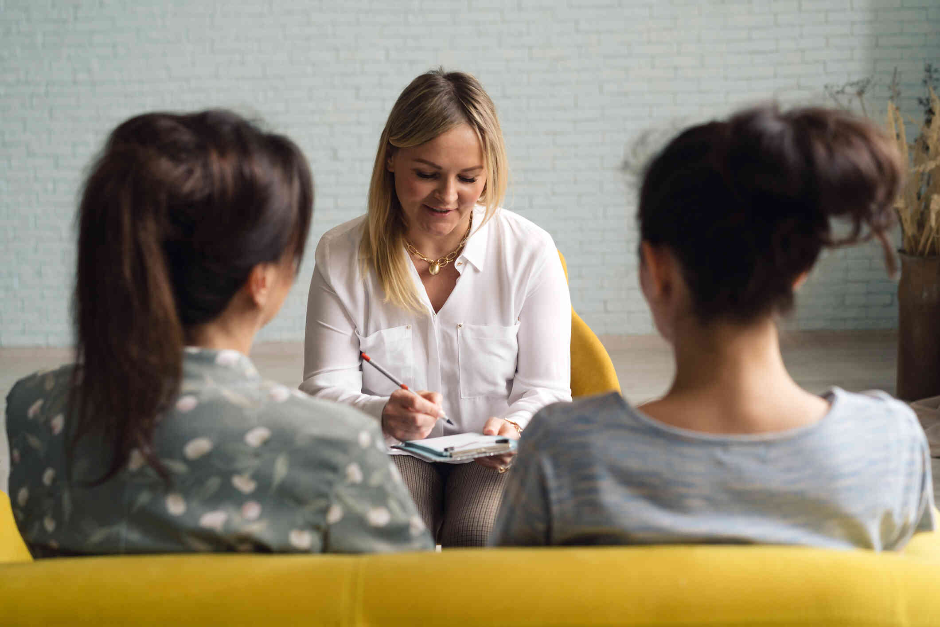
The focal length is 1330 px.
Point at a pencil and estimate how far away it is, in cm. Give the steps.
Pixel: (395, 380)
Endpoints: (360, 353), (452, 424)
Span in the image = √((452 − 360)² + (424 − 353)²) = 116 px
Physical span ≈ 21.0 cm
Distance = focal length × physical span / span in the image = 1330 × 21.0 / 116 = 240.8 cm
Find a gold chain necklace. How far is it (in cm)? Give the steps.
Pixel: (441, 260)
Endpoints: (422, 260), (469, 236)
Span in the image = √((469 − 422)² + (260 − 236)²) = 53 px
Physical span ≈ 9.9 cm
Distance = focal length × physical span / span in the image = 1330 × 9.9 / 53 = 248.4 cm
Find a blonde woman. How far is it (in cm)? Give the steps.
Pixel: (440, 303)
Endpoints: (429, 73), (451, 543)
Span in the image = √((451 − 429)² + (543 − 73)²) = 471 px
Physical span ≈ 87.6 cm
Distance = focal length × physical span / span in the image = 1330 × 87.6 / 471 = 247.4 cm
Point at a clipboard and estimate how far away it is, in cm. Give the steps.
Pixel: (458, 447)
Endpoints: (392, 448), (516, 444)
Span in the image = √((516 − 392)² + (448 − 444)²) = 124 px
Physical span ≈ 20.8 cm
Distance = focal length × physical span / span in the image = 1330 × 20.8 / 124 = 223.1 cm
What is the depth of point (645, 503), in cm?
160.0
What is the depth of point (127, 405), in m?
1.593
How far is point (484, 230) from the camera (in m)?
2.528
